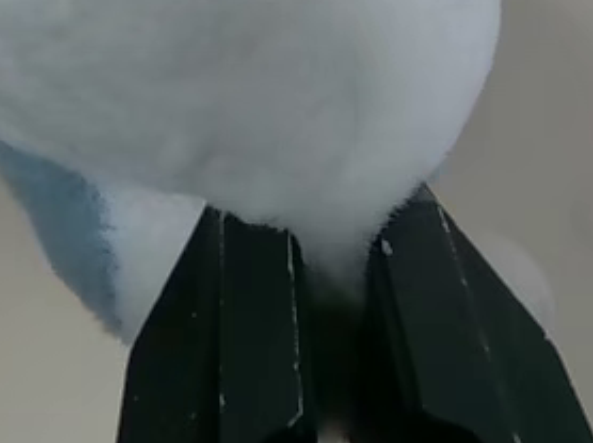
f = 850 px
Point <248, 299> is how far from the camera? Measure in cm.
6.9

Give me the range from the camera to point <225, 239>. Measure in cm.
7.3

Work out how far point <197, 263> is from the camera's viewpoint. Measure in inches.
2.8

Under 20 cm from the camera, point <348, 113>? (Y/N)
Y

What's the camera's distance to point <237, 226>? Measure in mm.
74

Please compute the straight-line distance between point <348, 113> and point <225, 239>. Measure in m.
0.015

